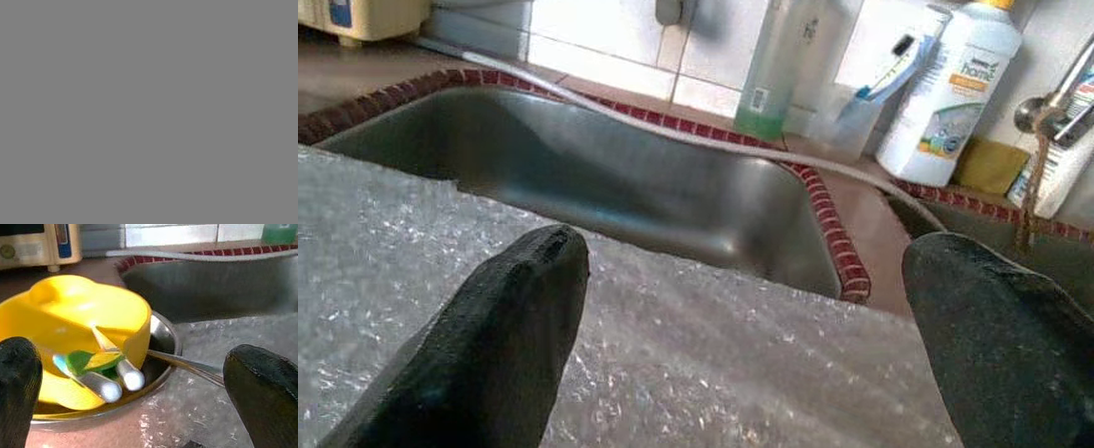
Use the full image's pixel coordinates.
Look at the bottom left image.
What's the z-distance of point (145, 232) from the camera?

0.586m

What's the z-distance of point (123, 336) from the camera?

0.229m

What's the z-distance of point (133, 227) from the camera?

0.576m

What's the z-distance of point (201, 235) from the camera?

0.619m

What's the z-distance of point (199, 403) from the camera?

0.173m

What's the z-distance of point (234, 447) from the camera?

0.151m

